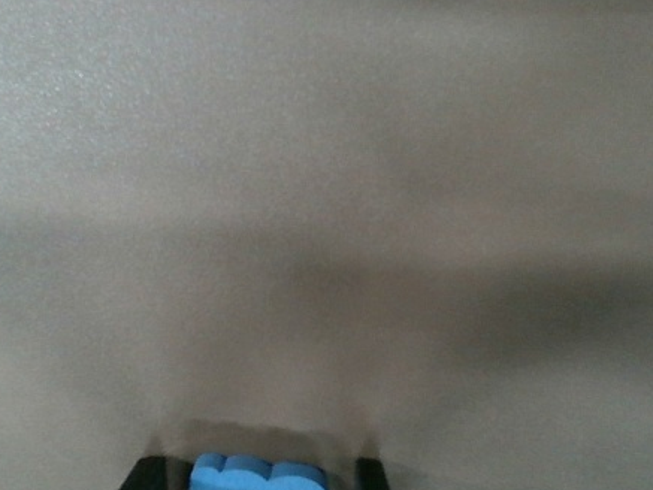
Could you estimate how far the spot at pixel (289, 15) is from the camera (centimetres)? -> 13.7 cm
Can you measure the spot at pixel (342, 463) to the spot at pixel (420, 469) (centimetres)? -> 2.0 cm
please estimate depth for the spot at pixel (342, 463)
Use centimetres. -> 14.8 cm
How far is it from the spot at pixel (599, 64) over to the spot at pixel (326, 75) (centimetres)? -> 6.3 cm
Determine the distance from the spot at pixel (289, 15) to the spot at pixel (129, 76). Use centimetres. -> 4.0 cm
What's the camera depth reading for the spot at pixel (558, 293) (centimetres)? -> 14.5 cm
